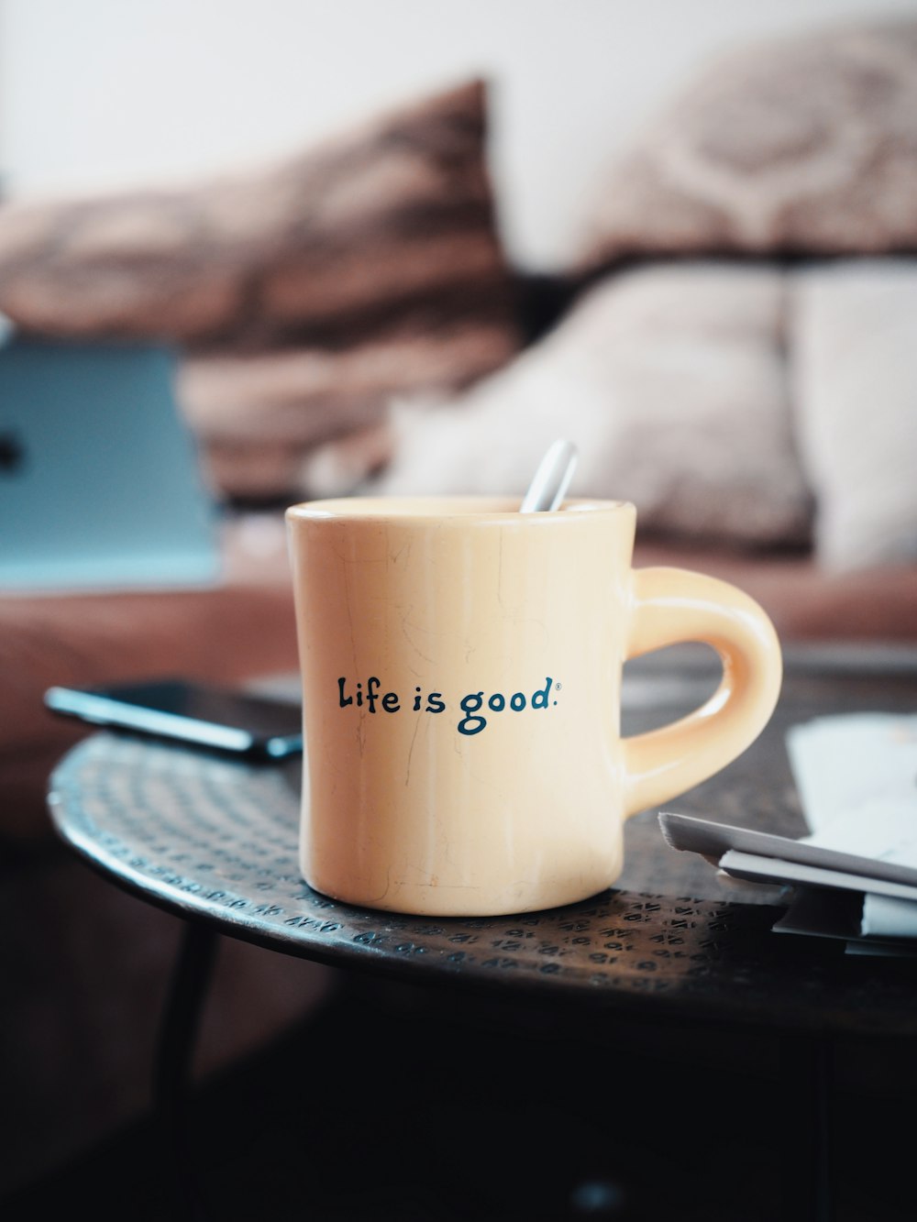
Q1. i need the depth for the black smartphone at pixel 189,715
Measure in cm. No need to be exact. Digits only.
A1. 61

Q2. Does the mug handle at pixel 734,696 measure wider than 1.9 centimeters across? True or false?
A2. True.

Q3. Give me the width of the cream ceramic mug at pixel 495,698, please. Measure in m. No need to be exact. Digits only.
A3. 0.11

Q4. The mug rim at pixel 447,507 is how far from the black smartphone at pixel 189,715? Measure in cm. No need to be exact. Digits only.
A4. 16

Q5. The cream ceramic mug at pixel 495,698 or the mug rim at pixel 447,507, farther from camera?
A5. mug rim

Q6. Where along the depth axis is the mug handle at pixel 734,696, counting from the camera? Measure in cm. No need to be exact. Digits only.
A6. 46

